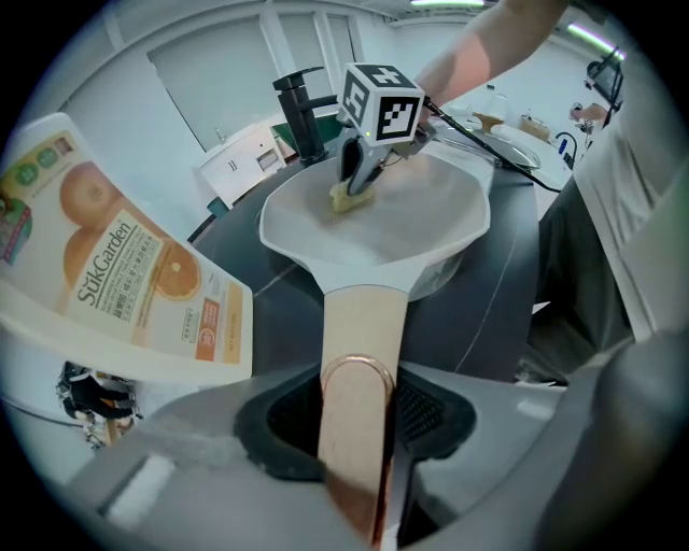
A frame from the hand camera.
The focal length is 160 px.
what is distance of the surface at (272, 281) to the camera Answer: The camera is 174mm from the surface at (272, 281).
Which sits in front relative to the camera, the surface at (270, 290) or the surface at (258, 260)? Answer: Looks like the surface at (270, 290).
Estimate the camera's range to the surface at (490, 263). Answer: Close to 142mm.
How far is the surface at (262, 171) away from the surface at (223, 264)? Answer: My estimate is 2342mm.
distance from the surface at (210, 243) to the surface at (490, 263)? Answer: It comes to 426mm.
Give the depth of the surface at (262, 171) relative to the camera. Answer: Close to 1783mm.
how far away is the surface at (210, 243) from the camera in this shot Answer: About 246mm.
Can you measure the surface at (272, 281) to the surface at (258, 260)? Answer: Roughly 45mm.
